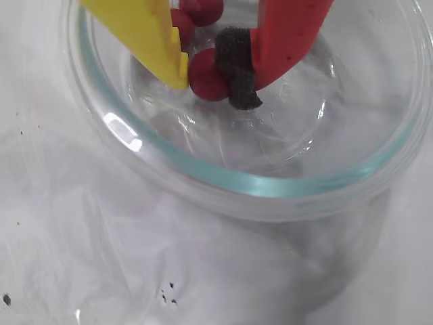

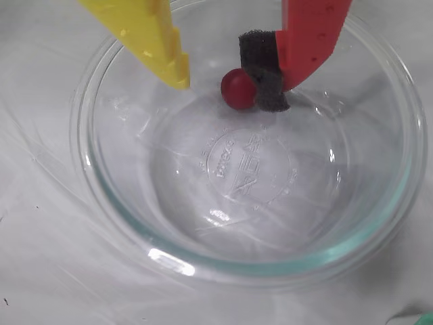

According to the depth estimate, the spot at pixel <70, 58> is 15.3 centimeters from the camera.
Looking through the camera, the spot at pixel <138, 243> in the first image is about 10.9 centimeters away.
